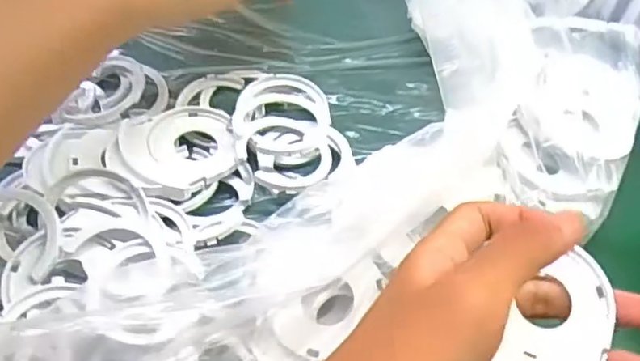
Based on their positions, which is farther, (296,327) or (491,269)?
(296,327)

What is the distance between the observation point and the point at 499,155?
0.995 feet

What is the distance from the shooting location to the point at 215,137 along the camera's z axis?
12.70 inches

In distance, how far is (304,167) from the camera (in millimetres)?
326

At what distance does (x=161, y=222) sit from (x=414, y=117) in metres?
0.158

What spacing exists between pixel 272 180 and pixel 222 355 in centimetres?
8.8

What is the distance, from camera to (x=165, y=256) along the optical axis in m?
0.266

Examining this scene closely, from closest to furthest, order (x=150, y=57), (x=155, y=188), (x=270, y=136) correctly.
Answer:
(x=155, y=188) → (x=270, y=136) → (x=150, y=57)

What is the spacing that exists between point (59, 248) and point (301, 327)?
110mm

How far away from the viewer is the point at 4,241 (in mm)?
273

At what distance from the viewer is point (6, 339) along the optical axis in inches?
9.32

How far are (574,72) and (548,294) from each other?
0.470ft

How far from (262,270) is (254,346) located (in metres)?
0.035

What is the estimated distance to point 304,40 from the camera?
1.239 ft

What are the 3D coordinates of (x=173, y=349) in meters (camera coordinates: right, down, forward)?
(-0.058, 0.067, 0.241)

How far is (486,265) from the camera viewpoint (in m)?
0.192

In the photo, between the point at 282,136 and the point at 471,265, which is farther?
the point at 282,136

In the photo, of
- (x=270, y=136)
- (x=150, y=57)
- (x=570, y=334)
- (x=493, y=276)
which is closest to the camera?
(x=493, y=276)

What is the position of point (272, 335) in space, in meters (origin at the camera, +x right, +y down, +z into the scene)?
(-0.020, 0.066, 0.258)

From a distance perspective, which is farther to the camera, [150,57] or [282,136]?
[150,57]

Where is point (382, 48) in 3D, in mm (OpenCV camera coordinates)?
(39, -83, 380)

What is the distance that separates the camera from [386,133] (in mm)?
344
